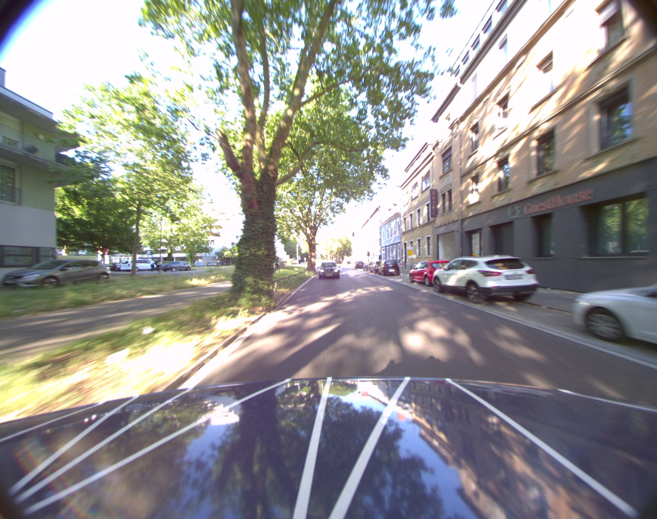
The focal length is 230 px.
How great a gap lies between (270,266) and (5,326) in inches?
230

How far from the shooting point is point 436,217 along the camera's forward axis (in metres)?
20.2

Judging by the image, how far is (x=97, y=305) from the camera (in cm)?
709

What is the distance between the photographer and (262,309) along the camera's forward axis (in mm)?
6908

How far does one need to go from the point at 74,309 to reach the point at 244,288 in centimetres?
457

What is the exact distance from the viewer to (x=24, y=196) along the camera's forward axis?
51.0 feet

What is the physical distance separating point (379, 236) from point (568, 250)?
38789 millimetres

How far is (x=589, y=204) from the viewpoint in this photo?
838cm

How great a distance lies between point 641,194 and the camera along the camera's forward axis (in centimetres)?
697

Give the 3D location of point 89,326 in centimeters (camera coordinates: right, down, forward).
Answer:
(-533, 143, 512)

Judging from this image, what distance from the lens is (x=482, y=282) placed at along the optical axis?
24.4 feet

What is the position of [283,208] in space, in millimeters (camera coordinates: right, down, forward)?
(-4285, -4893, 21273)

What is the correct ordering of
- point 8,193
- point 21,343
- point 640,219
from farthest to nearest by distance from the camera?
1. point 8,193
2. point 640,219
3. point 21,343

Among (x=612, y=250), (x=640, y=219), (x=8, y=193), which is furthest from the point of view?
(x=8, y=193)

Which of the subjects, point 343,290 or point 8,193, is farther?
point 8,193

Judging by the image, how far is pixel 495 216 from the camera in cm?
1327

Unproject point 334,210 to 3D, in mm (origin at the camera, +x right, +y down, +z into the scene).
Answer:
(702, -7933, 35442)

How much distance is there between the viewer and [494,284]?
7.20m

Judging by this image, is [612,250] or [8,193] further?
[8,193]

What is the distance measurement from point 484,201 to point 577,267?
679cm

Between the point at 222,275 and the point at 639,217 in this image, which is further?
the point at 222,275

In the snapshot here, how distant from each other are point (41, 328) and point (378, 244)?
4764 cm

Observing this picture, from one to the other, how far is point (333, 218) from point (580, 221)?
28042mm
